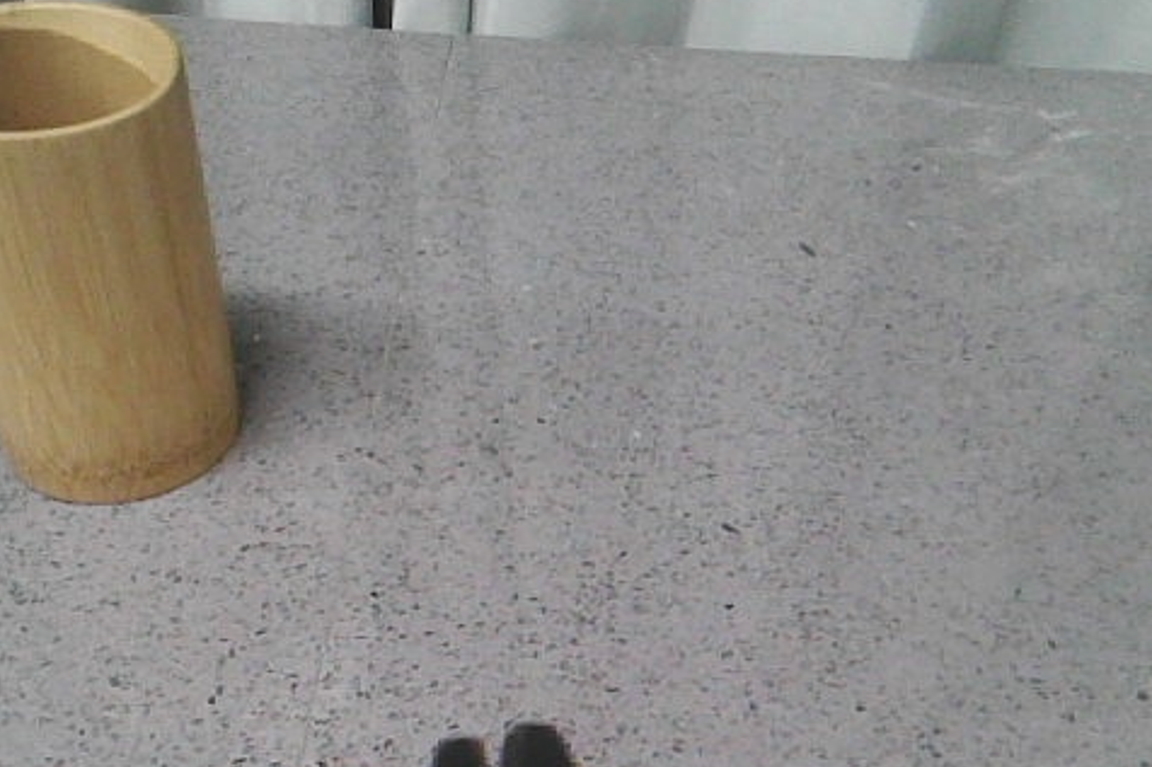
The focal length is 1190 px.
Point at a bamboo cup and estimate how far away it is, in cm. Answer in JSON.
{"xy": [114, 221], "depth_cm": 31.3}
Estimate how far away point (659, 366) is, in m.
0.445
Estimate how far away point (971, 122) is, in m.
0.588
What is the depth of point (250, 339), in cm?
44.6
